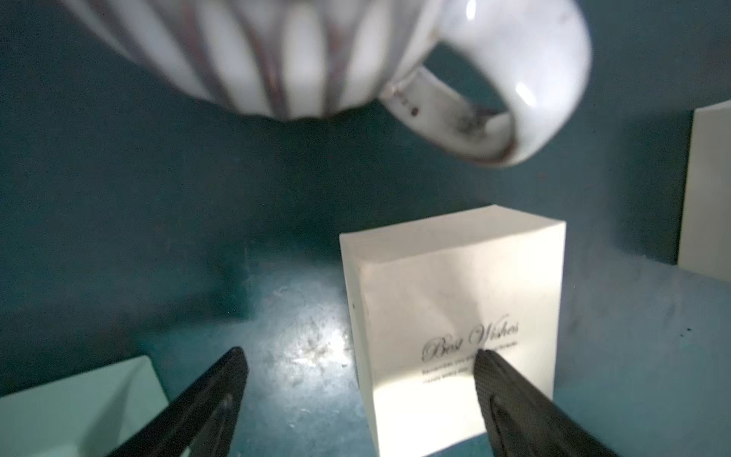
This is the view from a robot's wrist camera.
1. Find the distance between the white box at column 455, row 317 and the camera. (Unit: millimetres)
approx. 87 mm
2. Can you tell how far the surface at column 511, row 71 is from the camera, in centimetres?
approx. 4.2 cm
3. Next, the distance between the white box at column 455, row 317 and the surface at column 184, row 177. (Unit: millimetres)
approx. 106 mm
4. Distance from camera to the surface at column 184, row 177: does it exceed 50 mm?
yes
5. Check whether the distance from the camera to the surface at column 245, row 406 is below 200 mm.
yes
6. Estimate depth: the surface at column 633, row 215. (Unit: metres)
approx. 0.145 m
